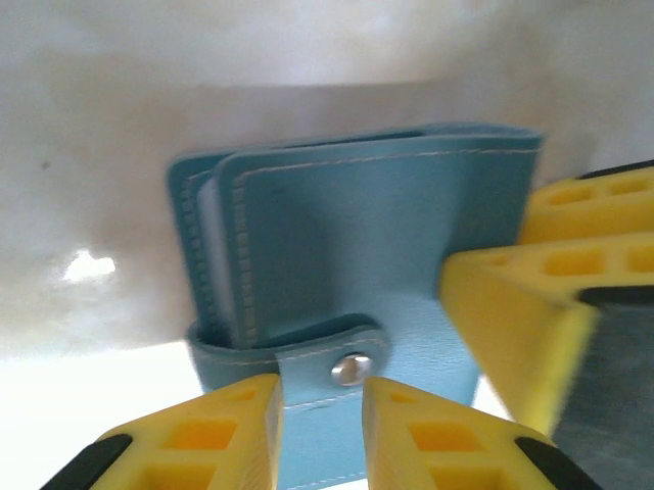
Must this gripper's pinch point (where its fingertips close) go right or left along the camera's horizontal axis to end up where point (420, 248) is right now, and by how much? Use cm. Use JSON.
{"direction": "right", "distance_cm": 2.2}

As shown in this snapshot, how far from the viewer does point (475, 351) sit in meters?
0.09

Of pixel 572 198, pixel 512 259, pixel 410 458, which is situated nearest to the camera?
pixel 410 458

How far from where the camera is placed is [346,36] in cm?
7.9

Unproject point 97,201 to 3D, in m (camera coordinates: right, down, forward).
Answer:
(-0.045, -0.009, 0.080)

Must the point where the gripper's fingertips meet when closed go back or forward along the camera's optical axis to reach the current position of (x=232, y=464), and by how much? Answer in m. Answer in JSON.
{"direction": "back", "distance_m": 0.036}

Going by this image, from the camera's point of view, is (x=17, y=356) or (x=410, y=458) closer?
(x=410, y=458)

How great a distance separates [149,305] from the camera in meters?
0.10

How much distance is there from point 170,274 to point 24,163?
3.5 cm

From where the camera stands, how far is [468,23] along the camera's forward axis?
0.09 meters

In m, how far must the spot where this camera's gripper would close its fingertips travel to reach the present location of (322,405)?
0.01

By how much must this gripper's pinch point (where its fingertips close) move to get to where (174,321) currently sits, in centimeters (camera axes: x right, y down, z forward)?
(-3.7, -1.6, 0.5)

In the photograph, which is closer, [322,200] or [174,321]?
[322,200]

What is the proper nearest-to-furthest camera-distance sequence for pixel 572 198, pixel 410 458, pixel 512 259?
pixel 410 458 < pixel 512 259 < pixel 572 198

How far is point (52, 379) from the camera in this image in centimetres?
9.7

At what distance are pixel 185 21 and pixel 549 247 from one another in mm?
82

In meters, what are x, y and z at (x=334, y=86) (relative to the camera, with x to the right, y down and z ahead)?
(0.003, -0.034, 0.083)

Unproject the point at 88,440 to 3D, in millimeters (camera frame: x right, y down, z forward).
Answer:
(-64, 53, 109)

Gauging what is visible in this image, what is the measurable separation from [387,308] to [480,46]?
6.3 centimetres

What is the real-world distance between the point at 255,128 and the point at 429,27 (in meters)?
0.04

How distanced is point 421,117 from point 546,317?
5.1 centimetres

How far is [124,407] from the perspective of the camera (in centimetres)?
10.8

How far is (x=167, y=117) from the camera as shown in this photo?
77 millimetres

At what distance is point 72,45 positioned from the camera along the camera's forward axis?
0.220 ft

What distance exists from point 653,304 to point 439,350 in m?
0.05

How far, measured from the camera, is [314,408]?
0.333 feet
